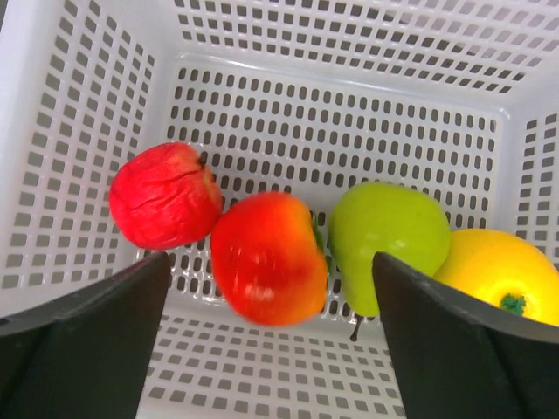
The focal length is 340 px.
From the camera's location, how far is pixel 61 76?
0.182m

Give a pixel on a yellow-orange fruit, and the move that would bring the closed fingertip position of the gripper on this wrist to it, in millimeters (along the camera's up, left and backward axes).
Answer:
(498,271), offset (-12, -124, -37)

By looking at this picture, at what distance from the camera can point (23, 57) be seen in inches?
6.52

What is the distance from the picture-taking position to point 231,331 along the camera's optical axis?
9.02 inches

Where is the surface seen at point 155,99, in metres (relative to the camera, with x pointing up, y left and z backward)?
(0.084, 0.093, -0.254)

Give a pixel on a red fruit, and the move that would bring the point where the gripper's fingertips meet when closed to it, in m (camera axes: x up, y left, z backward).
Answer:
[163, 194], offset (0.030, 0.062, -0.044)

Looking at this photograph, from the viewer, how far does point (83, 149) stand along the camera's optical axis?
7.93 inches

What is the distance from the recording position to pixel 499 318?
0.079m

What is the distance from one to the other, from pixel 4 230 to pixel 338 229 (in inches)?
6.87

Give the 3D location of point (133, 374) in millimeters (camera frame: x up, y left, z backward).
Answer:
(-53, 47, -110)

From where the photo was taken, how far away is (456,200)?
261mm

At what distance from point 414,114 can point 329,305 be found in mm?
161

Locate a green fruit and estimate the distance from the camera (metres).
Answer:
(385, 227), 0.191 metres

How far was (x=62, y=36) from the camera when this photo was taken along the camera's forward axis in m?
0.179

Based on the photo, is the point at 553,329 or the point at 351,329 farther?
the point at 351,329

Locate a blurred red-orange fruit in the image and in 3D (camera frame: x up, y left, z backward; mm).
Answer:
(265,257), at (-24, 7, -181)

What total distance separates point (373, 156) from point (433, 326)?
18.7cm

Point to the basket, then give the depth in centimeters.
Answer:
(348, 105), 26.5 centimeters

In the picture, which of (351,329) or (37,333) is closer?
(37,333)

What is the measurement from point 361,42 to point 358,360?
0.213m

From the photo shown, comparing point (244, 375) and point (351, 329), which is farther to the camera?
point (351, 329)

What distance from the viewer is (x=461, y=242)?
0.205 m
